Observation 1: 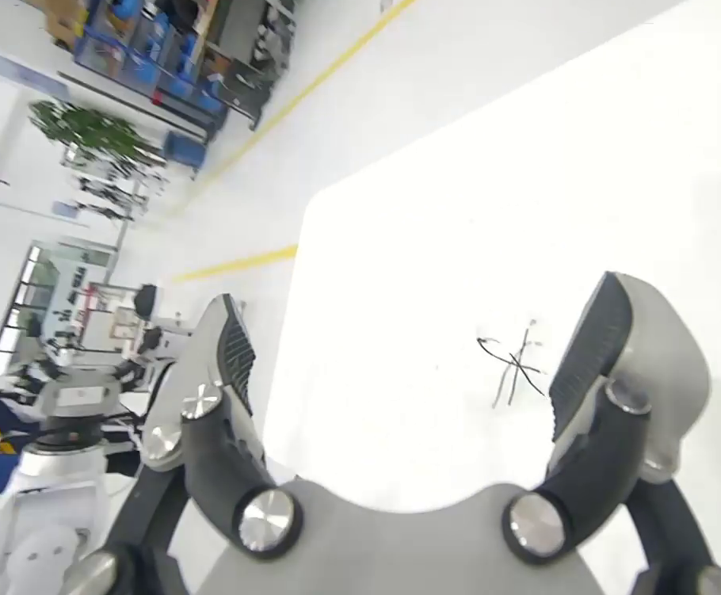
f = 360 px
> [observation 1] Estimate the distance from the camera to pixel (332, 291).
approx. 707 millimeters
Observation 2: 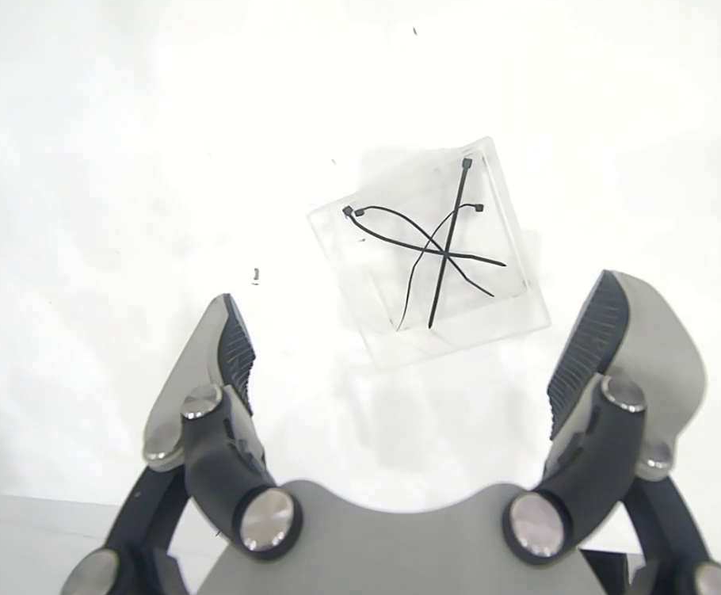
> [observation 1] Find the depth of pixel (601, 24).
approx. 1032 millimeters
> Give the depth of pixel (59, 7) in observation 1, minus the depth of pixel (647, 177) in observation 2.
3688 millimeters
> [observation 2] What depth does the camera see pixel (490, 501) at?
approx. 60 millimeters
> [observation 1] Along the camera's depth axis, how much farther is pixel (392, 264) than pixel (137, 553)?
approx. 501 millimeters
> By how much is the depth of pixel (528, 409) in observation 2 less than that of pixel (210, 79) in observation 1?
3851 millimeters
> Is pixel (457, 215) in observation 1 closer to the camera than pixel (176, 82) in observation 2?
no
